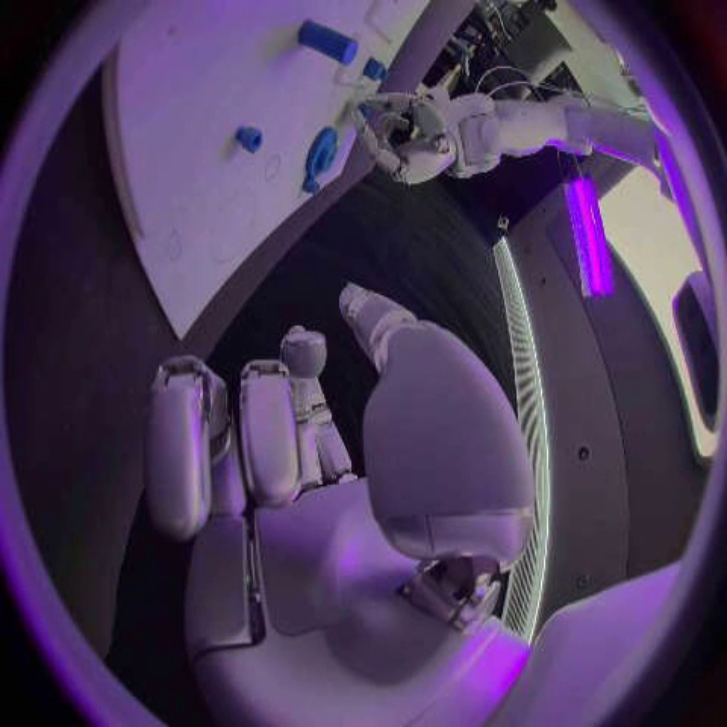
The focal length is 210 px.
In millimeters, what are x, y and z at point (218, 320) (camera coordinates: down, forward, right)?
(-47, 242, -193)

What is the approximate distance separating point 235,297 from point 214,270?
0.102 meters

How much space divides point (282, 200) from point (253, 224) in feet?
0.181

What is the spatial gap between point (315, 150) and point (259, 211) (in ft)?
0.313

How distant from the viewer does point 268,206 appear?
200mm

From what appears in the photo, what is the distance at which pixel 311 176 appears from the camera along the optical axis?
0.749ft

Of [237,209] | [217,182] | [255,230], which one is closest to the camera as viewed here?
[217,182]

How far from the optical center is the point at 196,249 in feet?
0.409

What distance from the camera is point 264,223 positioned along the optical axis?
214 mm

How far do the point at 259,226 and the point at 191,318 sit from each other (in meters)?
0.117

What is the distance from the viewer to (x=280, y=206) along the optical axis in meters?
0.228

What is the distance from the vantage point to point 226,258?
0.579 ft

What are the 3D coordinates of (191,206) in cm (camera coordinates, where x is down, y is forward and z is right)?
(-8.6, 9.7, -11.5)

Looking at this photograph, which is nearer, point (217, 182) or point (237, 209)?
point (217, 182)

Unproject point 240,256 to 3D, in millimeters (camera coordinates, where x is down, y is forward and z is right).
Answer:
(-99, 203, -138)

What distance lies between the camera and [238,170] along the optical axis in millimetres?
119

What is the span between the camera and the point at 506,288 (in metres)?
2.399

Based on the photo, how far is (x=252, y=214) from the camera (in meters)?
0.178

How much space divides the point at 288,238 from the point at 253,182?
20.8 centimetres

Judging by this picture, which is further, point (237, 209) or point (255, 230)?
point (255, 230)

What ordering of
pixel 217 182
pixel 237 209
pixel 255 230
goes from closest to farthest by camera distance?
1. pixel 217 182
2. pixel 237 209
3. pixel 255 230
